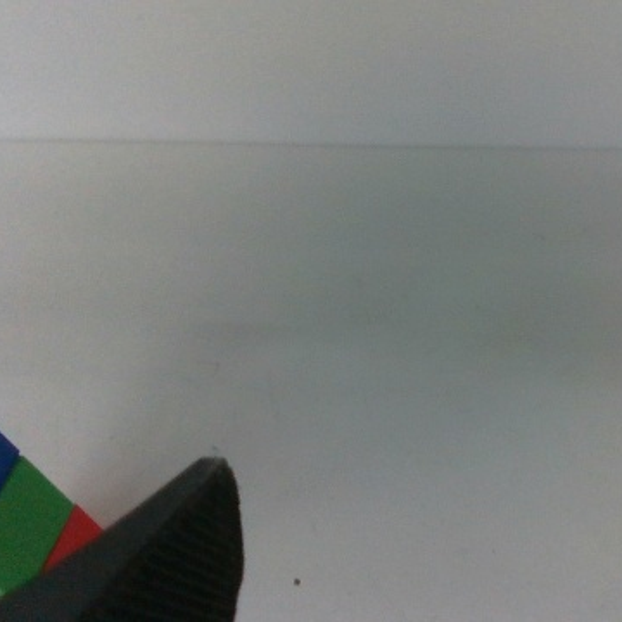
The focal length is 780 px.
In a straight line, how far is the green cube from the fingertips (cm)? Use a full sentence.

From the end effector fingertips to the green cube it is 30.0 cm.

